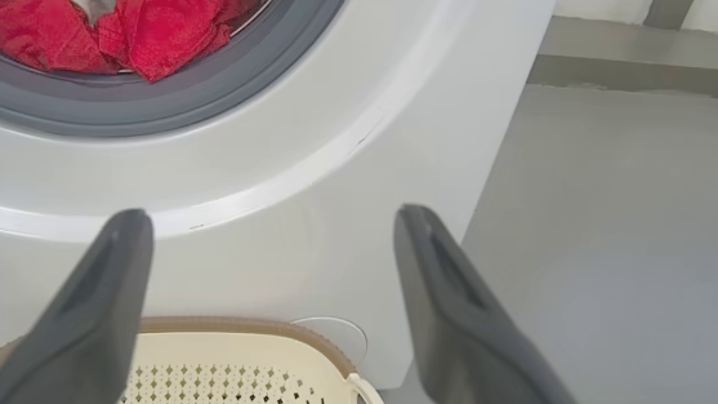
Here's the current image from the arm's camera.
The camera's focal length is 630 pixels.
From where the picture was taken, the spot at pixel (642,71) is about 150 centimetres away.
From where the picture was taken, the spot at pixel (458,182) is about 50 centimetres away.
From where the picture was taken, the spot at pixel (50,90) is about 40 centimetres away.
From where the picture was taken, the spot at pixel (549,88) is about 145 centimetres away.
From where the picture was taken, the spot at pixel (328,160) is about 46 centimetres away.
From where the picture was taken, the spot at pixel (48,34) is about 42 centimetres away.
